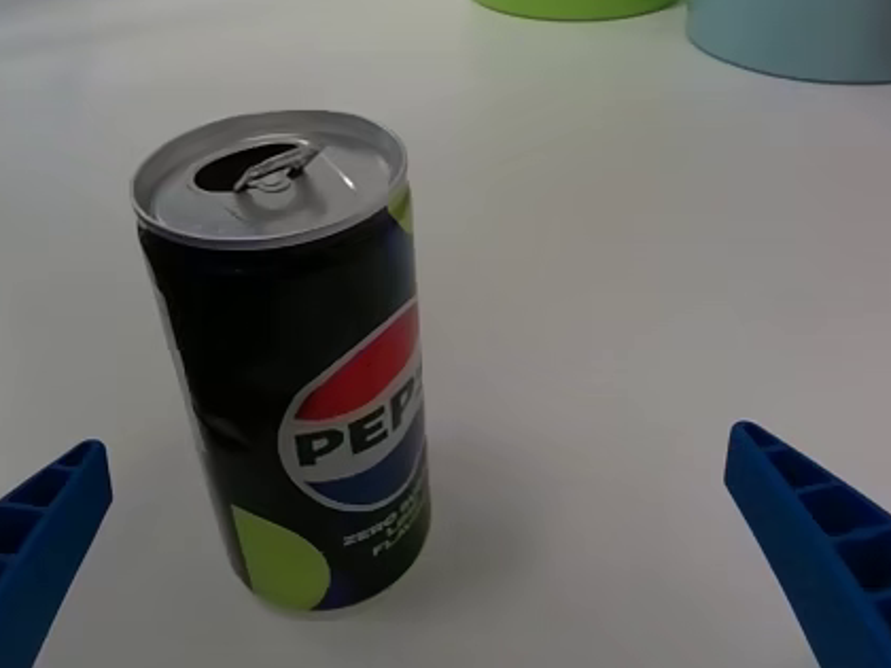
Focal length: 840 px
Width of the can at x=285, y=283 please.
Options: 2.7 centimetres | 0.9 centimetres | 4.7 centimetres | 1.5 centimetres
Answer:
4.7 centimetres
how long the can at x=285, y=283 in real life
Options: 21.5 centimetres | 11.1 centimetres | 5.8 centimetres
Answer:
11.1 centimetres
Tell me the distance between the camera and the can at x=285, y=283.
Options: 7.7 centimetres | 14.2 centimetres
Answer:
14.2 centimetres
